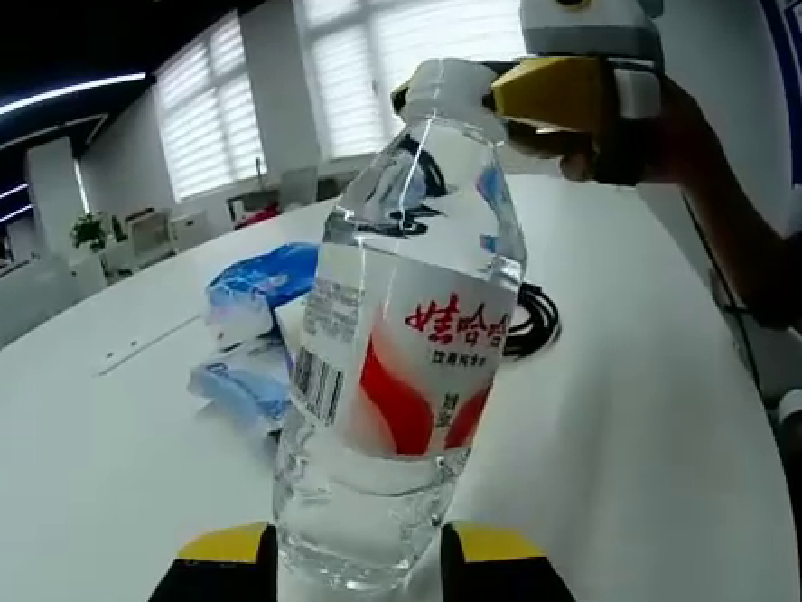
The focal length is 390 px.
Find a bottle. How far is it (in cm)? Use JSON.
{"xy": [421, 252], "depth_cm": 8.8}
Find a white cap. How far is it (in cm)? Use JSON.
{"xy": [450, 85], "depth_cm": 8.9}
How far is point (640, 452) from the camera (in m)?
0.16
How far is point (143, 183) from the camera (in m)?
4.30
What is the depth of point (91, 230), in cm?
270.6
